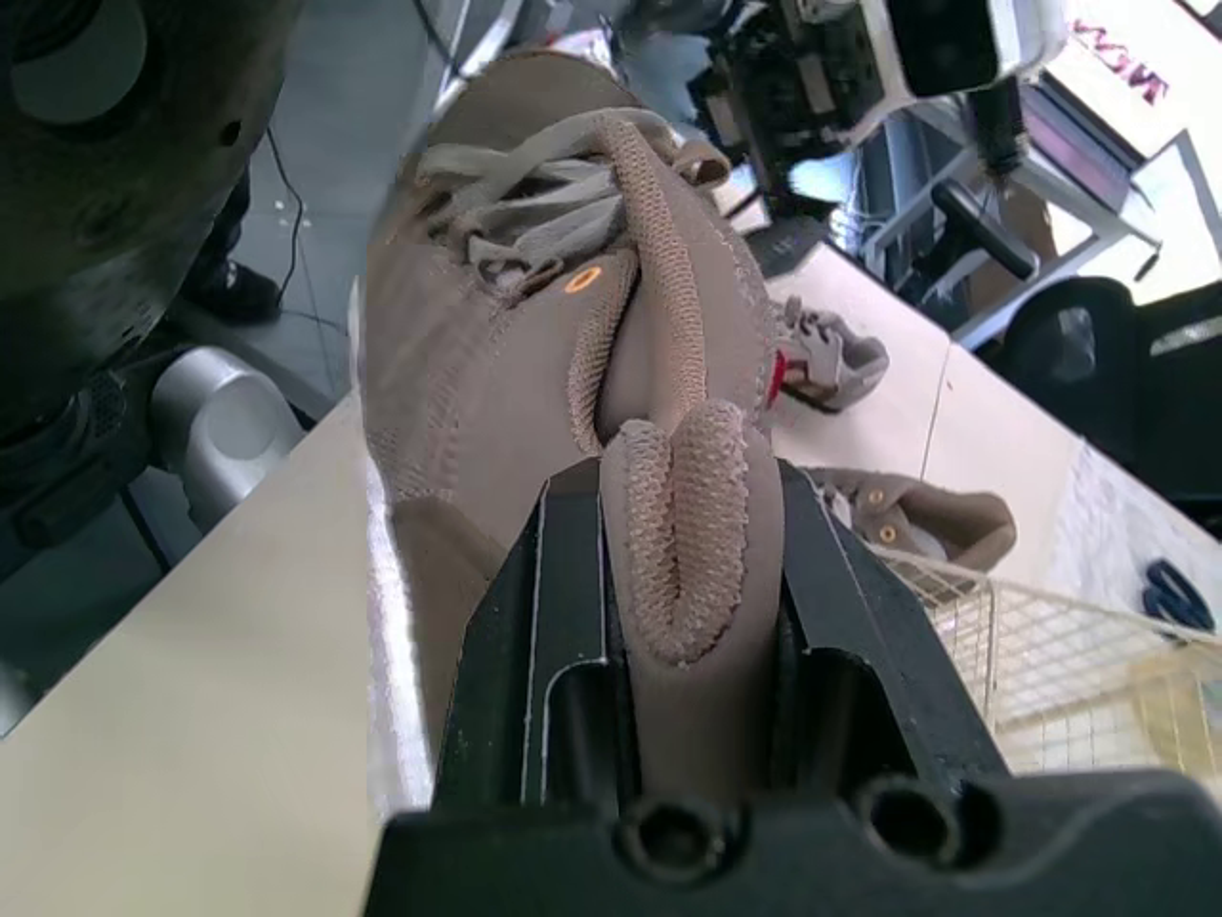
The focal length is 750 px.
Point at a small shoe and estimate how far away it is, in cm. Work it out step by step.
Location: (833, 363)
Opposite edges: (787, 340), (873, 387)
Span in the image = √((873 − 787)² + (387 − 340)²) = 98 px
True span ≈ 7.6 cm
Distance = focal length × true span / span in the image = 750 × 7.6 / 98 = 58.2 cm
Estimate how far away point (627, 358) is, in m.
0.12
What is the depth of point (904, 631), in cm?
6.1
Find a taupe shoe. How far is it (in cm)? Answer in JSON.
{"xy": [566, 306], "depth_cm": 12.7}
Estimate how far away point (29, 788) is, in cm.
28.8
